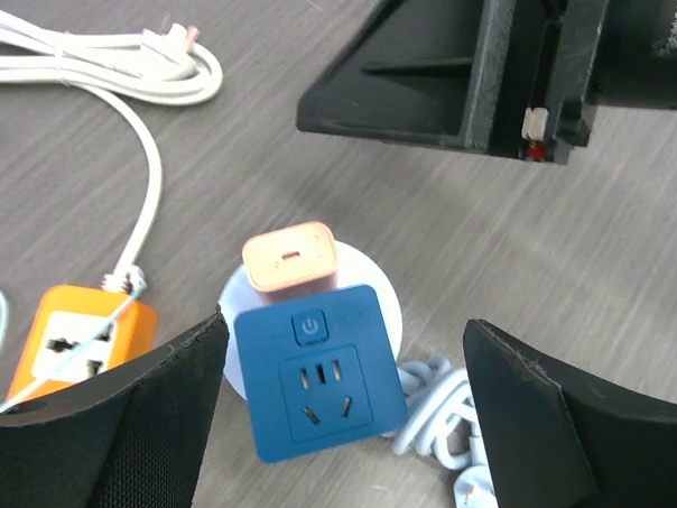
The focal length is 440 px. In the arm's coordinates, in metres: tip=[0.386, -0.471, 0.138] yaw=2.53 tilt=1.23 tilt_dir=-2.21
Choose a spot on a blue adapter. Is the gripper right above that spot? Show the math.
Blue adapter: pixel (322, 384)
Going straight down, the gripper lands at: (345, 342)
Offset right in the picture: about -0.008 m
Offset up in the picture: about -0.017 m
Picture right, in the arm's axes = (cos(yaw), sin(yaw)) = (cos(2.53), sin(2.53)) = (-0.819, 0.574)
Picture up, in the arm's axes = (-sin(yaw), cos(yaw)) = (-0.574, -0.819)
Move = offset right * picture right + offset up * picture up = -0.008 * (-0.819, 0.574) + (-0.017) * (-0.574, -0.819) = (0.016, 0.009) m
Goal = tip + move = (0.386, -0.471) + (0.016, 0.009) = (0.402, -0.462) m
Distance to move = sqrt(0.016^2 + 0.009^2) = 0.018 m
Lined up (within 0.02 m)? 0.018 < 0.02, so yes
